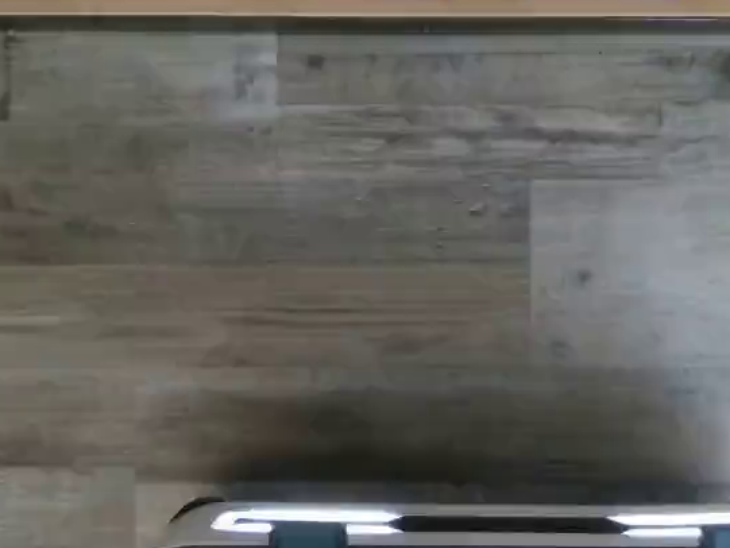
- What's the distance from my viewpoint to the spot at (700,419)?
- From the look of it, the spot at (700,419) is 77.6 centimeters from the camera.
- the depth at the spot at (223,487)?
- The distance from the camera to the spot at (223,487) is 80.2 centimeters.
- How far does the camera sit from the spot at (31,222)?
- Seen from the camera, the spot at (31,222) lies at a depth of 81.3 centimeters.
- Give the depth of the spot at (522,118) relative to the camera.
- In this image, the depth of the spot at (522,118) is roughly 78.5 centimeters.
- Distance of the spot at (223,487) relative to the spot at (522,118)?
- The spot at (223,487) lies at a distance from the spot at (522,118) of about 46.3 centimeters.
- I'd like the distance from the camera to the spot at (275,359).
- The camera is separated from the spot at (275,359) by 79.9 centimeters.
- Give the depth of the spot at (23,390) relative to the camera.
- In camera coordinates, the spot at (23,390) has a depth of 81.3 centimeters.
- What depth would a depth sensor at the camera report for the spot at (576,137)?
- The depth at the spot at (576,137) is 78.2 centimeters.
